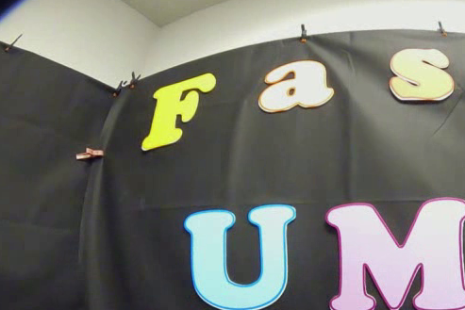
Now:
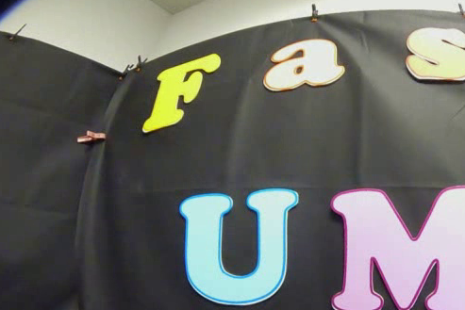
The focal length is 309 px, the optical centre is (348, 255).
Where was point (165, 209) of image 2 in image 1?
[169, 225]
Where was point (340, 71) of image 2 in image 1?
[329, 93]
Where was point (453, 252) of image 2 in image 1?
[435, 257]
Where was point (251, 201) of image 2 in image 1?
[252, 216]
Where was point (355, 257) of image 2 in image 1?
[349, 264]
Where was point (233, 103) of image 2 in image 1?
[230, 123]
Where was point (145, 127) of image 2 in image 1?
[144, 145]
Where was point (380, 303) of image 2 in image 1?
[373, 304]
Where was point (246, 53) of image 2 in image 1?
[240, 73]
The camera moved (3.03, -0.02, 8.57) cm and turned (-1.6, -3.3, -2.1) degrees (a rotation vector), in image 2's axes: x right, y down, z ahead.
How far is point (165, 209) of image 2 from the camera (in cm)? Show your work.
In image 1: (169, 225)
Lens distortion: too large to triangulate
Depth ≈ 75.0 cm
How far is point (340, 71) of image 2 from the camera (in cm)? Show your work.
In image 1: (329, 93)
Lens distortion: too large to triangulate
Depth ≈ 68.3 cm
